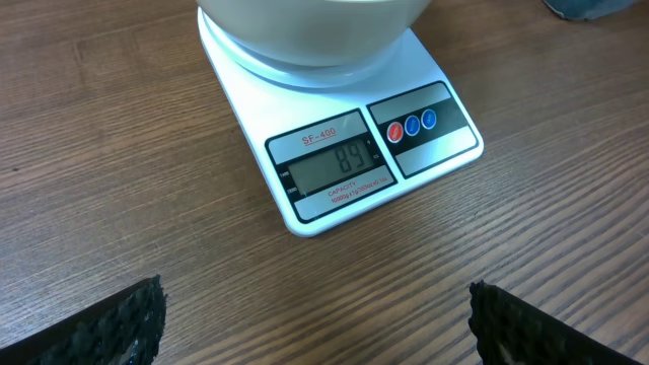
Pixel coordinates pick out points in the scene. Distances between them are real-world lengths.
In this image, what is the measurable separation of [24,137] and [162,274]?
12.1 cm

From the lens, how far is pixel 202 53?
0.242 meters

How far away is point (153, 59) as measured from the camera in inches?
9.19

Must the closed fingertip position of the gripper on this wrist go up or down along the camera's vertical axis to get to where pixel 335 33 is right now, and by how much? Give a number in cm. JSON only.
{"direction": "up", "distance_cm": 10.5}

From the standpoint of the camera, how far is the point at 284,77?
0.669 feet

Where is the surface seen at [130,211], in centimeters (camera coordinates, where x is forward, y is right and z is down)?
(19.1, -11.4, 1.6)

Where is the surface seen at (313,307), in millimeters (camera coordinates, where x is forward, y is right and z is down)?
(188, -6, 71)

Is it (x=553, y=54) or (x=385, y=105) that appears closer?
(x=385, y=105)

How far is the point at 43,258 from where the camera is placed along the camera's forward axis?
0.571ft

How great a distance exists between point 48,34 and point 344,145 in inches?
8.67

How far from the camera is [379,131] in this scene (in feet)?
0.710

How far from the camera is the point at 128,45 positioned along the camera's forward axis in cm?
23.5

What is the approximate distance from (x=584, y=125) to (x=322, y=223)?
10.08 inches

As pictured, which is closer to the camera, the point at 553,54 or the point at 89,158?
the point at 89,158

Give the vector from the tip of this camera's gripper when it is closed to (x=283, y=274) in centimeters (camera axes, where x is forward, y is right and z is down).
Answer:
(9.7, -2.3, 1.9)

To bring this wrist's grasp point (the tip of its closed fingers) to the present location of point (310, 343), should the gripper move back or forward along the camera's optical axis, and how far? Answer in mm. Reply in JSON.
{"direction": "forward", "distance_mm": 86}

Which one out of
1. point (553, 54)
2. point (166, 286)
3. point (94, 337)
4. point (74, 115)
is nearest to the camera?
point (94, 337)

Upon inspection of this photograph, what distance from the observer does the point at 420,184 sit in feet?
0.702

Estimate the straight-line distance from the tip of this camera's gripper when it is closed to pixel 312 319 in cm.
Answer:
10.1

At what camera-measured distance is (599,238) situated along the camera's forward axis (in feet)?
0.790

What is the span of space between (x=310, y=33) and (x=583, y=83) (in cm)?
29.0

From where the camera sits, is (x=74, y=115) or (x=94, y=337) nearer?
(x=94, y=337)

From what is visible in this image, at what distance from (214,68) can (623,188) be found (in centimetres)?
32.8

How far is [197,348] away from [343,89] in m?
0.175

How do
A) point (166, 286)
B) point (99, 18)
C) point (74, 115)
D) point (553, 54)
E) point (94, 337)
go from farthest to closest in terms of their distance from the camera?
point (553, 54) > point (99, 18) > point (74, 115) > point (166, 286) > point (94, 337)

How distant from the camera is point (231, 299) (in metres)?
0.182

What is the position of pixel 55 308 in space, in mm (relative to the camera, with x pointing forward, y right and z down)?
(166, -138, 64)
